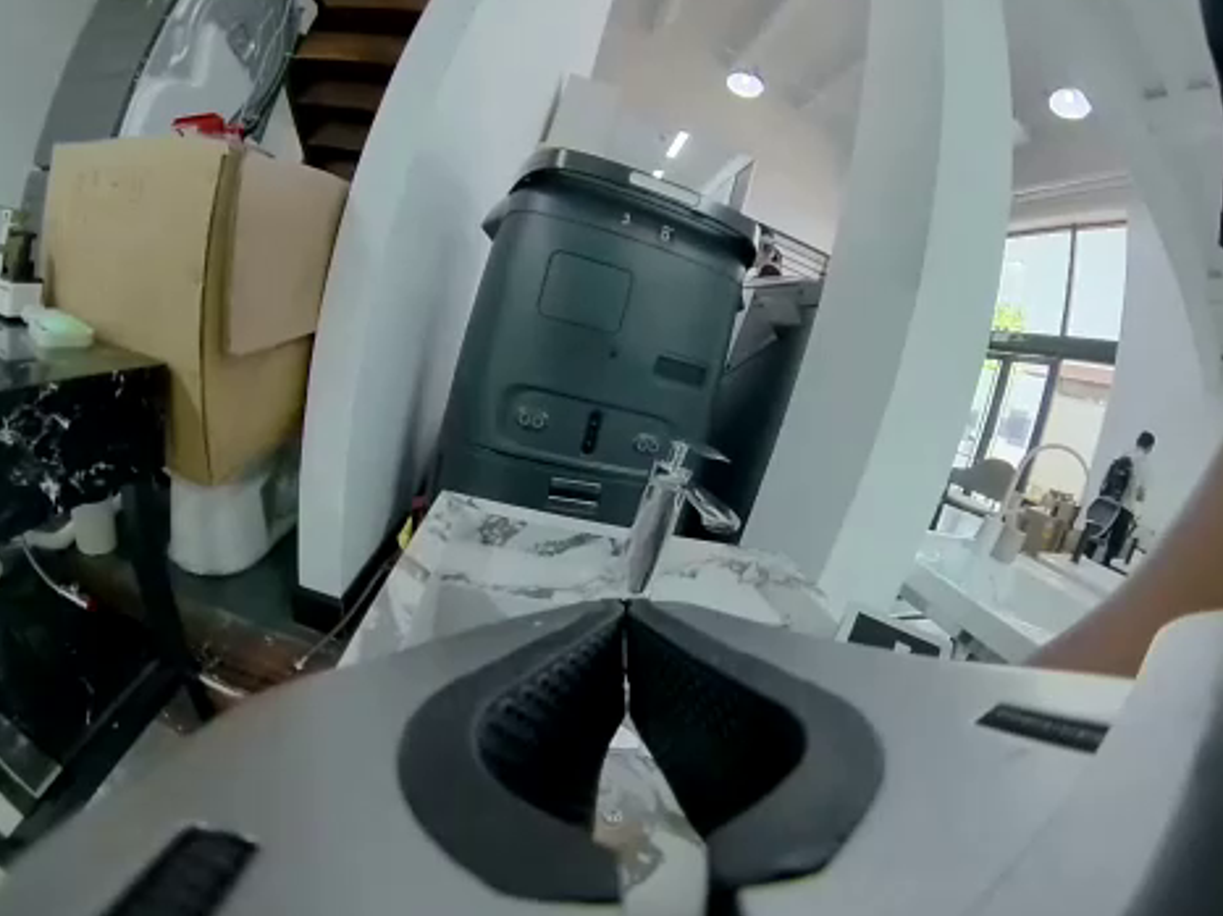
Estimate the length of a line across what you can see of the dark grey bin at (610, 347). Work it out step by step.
Real span ≈ 52.0 cm
Edges: (471, 312), (725, 364)
Span in the image = √((725 − 471)² + (364 − 312)²) = 259 px
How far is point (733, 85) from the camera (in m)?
4.10
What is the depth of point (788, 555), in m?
0.62
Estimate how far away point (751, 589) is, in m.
0.47
